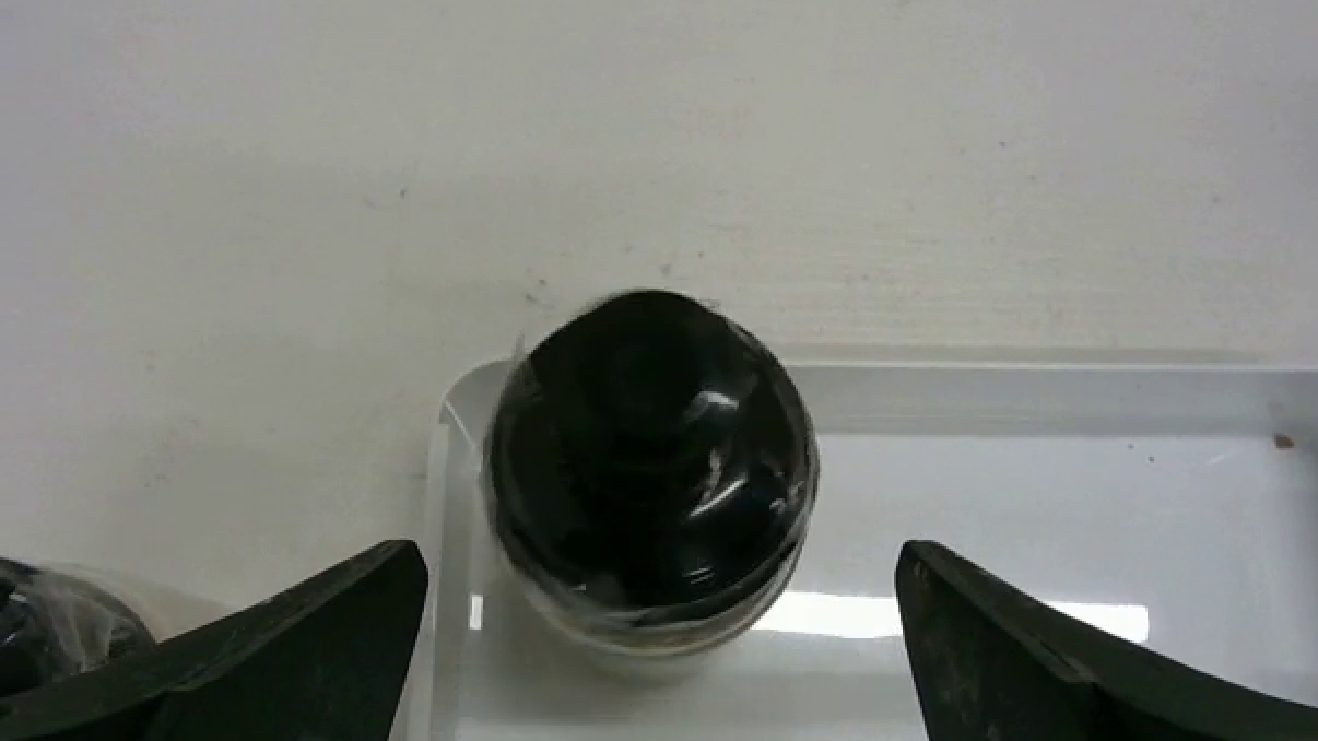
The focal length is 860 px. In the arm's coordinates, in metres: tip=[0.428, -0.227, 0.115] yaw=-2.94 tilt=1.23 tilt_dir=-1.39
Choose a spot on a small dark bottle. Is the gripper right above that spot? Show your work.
Small dark bottle: at (648, 475)
Where the gripper would land: (656, 561)
Offset right in the image ≈ -0.002 m
Offset up in the image ≈ 0.009 m
Image right, in the arm's axes = (cos(yaw), sin(yaw)) = (cos(-2.94), sin(-2.94)) = (-0.980, -0.200)
Image up, in the arm's axes = (-sin(yaw), cos(yaw)) = (0.200, -0.980)
Move = offset right × image right + offset up × image up = -0.002 × (-0.980, -0.200) + 0.009 × (0.200, -0.980) = (0.004, -0.008) m
New position = tip + move = (0.428, -0.227) + (0.004, -0.008) = (0.432, -0.235) m
Distance to move = √(0.004² + (-0.008)²) = 0.009 m
Lined up (within 0.02 m)? 0.009 < 0.02, so yes
